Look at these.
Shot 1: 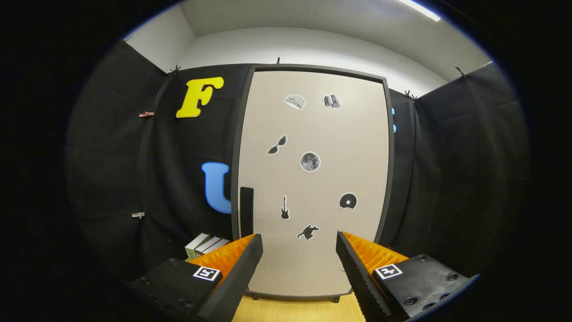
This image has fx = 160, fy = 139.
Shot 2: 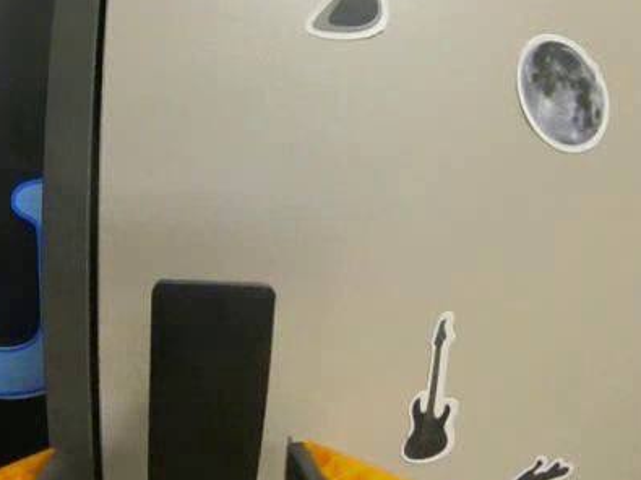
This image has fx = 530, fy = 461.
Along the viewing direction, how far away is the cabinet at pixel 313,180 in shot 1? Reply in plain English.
13.5 in.
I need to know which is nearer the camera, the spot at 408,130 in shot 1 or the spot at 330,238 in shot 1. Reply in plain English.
The spot at 330,238 in shot 1 is closest.
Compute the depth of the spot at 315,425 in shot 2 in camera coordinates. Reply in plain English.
Estimated at 6.7 in.
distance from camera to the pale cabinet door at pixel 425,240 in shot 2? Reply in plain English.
The camera is 6.8 in from the pale cabinet door at pixel 425,240 in shot 2.
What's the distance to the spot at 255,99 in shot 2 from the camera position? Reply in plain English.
It's roughly 6.1 in from the lens.
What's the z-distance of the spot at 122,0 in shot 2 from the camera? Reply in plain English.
Maybe 5.6 in.
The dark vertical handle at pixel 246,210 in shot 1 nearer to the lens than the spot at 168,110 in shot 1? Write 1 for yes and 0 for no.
1
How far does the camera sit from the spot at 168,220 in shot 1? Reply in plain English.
The camera is 30.6 in from the spot at 168,220 in shot 1.
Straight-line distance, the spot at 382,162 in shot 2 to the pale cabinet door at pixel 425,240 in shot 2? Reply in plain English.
Around 1.3 in.
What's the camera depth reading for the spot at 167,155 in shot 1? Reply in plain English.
Maybe 31.4 in.
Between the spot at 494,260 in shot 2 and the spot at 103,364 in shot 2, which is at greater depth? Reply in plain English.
The farther one is the spot at 494,260 in shot 2.
